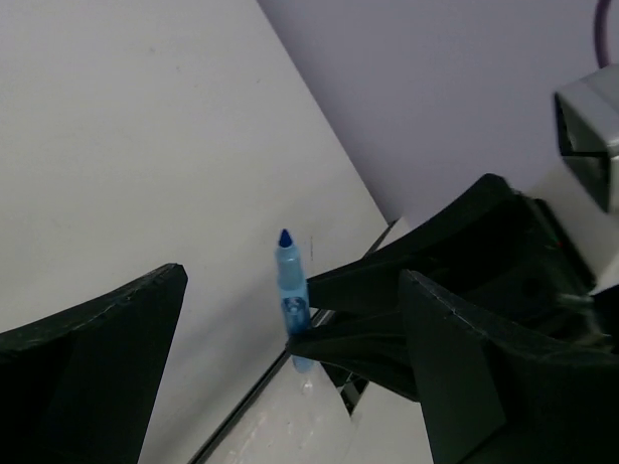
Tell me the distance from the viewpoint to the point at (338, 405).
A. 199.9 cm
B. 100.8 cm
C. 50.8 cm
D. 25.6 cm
C
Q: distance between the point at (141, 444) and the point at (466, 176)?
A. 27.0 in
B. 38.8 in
A
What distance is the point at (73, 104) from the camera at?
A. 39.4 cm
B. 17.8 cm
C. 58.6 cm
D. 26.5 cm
A
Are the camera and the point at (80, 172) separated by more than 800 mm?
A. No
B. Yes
A
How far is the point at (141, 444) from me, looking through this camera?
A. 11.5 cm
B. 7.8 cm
A
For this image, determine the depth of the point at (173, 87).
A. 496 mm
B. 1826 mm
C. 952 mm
A
